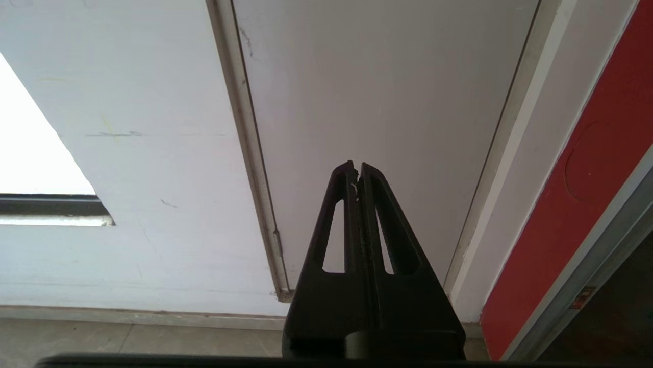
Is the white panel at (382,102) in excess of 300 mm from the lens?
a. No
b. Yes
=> b
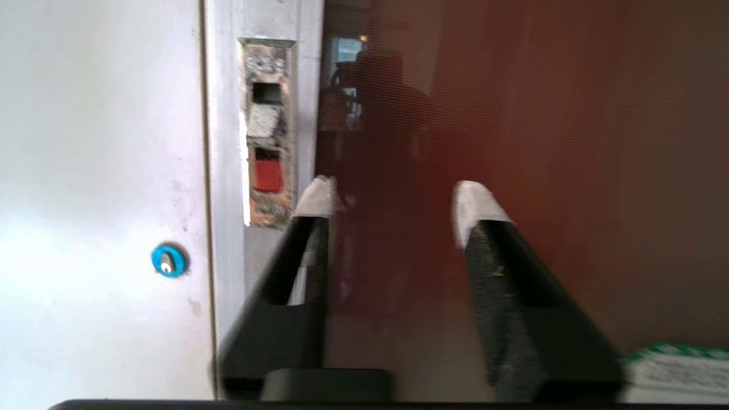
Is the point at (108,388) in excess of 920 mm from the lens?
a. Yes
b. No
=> b
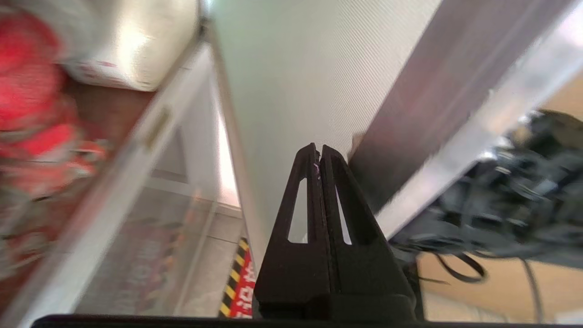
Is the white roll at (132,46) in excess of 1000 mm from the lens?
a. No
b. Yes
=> a
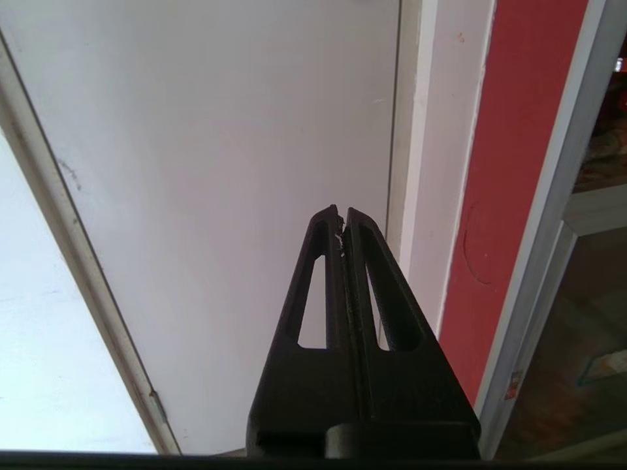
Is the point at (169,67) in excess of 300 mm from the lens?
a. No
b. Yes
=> b
